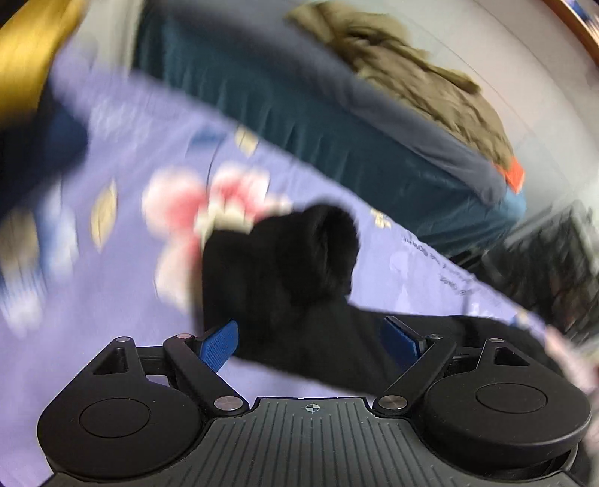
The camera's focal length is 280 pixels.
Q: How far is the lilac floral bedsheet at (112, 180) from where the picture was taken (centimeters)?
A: 21 cm
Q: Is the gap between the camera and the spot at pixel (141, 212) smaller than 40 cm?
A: yes
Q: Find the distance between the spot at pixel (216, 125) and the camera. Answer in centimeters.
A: 31 cm
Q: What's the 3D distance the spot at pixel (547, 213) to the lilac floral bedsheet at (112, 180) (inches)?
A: 66 in
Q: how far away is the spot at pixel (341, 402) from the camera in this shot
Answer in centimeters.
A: 6 cm
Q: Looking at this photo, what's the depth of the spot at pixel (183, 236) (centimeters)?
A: 22 cm
